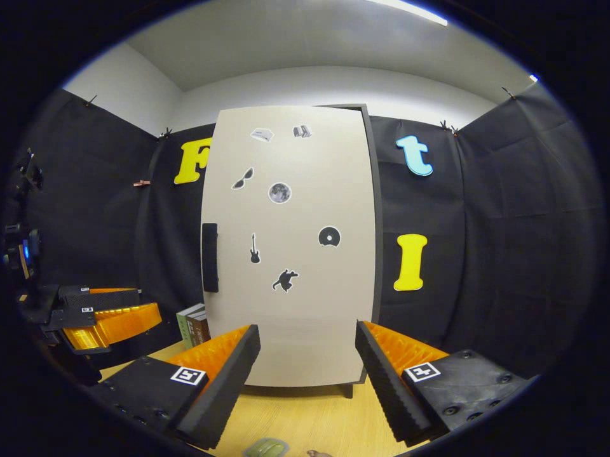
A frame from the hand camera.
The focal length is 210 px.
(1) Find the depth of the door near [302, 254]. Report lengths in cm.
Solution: 37.2 centimeters
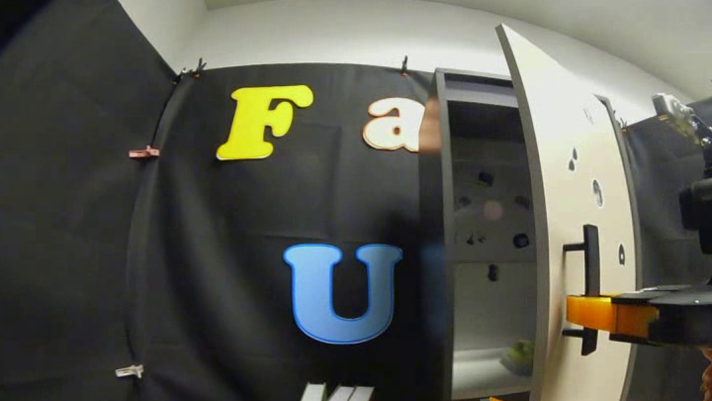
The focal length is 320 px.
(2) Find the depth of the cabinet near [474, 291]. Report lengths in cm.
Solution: 71.3 centimeters
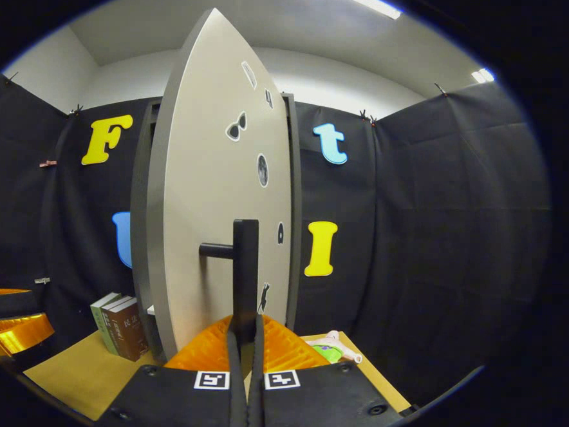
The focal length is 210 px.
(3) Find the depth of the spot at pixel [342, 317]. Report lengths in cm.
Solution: 100.8 centimeters
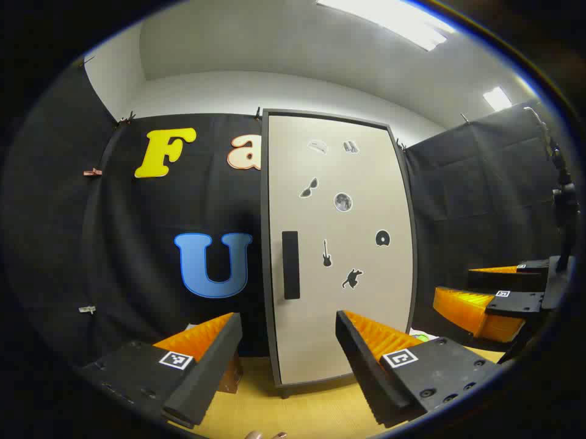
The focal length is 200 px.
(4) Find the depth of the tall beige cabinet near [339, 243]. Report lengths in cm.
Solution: 40.1 centimeters
